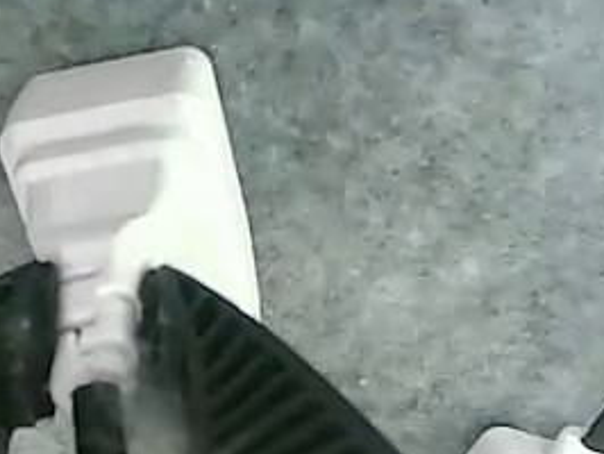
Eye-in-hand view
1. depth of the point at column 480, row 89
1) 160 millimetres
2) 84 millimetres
1
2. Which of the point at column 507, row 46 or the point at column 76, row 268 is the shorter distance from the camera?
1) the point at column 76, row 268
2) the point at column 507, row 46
1
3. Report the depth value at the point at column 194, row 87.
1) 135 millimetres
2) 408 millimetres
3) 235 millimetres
1
